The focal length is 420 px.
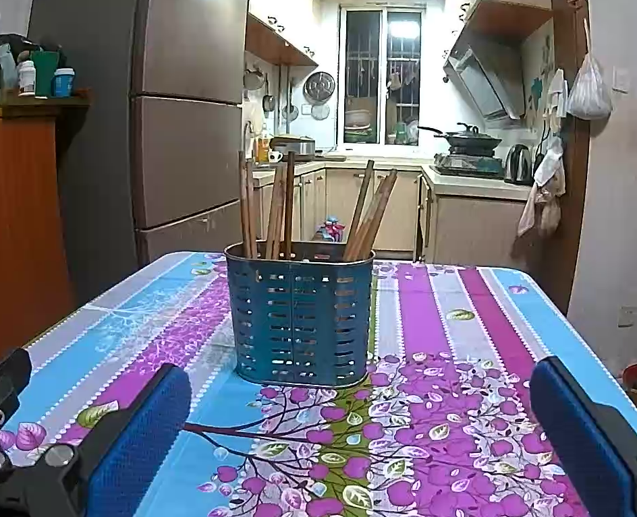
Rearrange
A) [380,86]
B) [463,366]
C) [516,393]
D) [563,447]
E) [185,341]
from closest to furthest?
1. [563,447]
2. [516,393]
3. [463,366]
4. [185,341]
5. [380,86]

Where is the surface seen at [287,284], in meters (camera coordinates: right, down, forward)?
(-0.030, 0.025, 0.399)

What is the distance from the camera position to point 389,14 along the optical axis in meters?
3.339

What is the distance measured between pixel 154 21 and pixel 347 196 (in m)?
2.529

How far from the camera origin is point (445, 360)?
47.6cm

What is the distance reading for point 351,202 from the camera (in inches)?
131.65

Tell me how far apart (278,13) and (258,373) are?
2497 mm

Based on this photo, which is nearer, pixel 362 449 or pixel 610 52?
pixel 362 449

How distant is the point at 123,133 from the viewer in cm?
97.8

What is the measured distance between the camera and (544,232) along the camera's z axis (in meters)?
1.489

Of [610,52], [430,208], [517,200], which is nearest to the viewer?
[610,52]

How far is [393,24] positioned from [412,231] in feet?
6.451

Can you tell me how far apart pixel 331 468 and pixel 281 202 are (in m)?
0.282

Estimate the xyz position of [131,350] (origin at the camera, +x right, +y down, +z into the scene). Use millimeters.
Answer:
(-248, 120, 498)

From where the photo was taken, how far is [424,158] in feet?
11.147

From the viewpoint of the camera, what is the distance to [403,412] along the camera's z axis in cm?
38.7

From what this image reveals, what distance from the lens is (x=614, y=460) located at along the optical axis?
2.22 inches

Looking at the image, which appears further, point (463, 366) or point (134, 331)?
point (134, 331)

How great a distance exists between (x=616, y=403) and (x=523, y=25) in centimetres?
207.4

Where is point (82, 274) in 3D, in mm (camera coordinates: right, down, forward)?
(-725, 49, 1121)

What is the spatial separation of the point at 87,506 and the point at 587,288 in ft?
5.881

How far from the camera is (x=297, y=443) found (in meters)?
0.348
